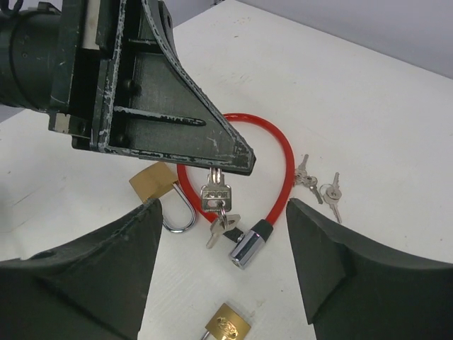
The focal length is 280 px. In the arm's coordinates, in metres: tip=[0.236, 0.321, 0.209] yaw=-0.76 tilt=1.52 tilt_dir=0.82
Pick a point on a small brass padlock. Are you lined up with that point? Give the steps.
Small brass padlock: pixel (225, 326)
Where the gripper would land, going straight down: (227, 215)
Offset right in the image ≈ -0.019 m
Offset up in the image ≈ -0.036 m
Image right, in the arm's axes = (cos(yaw), sin(yaw)) = (cos(-0.76), sin(-0.76)) = (0.725, -0.689)
Image up, in the arm's axes = (-sin(yaw), cos(yaw)) = (0.689, 0.725)
Move = offset right × image right + offset up × image up = -0.019 × (0.725, -0.689) + (-0.036) × (0.689, 0.725) = (-0.039, -0.013) m
Target = tip + move = (0.236, 0.321) + (-0.039, -0.013) = (0.197, 0.308) m
Distance to move = √((-0.039)² + (-0.013)²) = 0.041 m
Lined up (within 0.02 m)? 0.041 ≥ 0.02, so no
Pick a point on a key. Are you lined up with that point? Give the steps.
Key: pixel (216, 193)
Where the gripper would land, going straight down: (227, 215)
Offset right in the image ≈ -0.006 m
Offset up in the image ≈ 0.011 m
Image right, in the arm's axes = (cos(yaw), sin(yaw)) = (cos(-0.76), sin(-0.76)) = (0.725, -0.689)
Image up, in the arm's axes = (-sin(yaw), cos(yaw)) = (0.689, 0.725)
Move = offset right × image right + offset up × image up = -0.006 × (0.725, -0.689) + 0.011 × (0.689, 0.725) = (0.003, 0.012) m
Target = tip + move = (0.236, 0.321) + (0.003, 0.012) = (0.239, 0.333) m
Distance to move = √(0.003² + 0.012²) = 0.012 m
Lined up (within 0.02 m)? 0.012 < 0.02, so yes
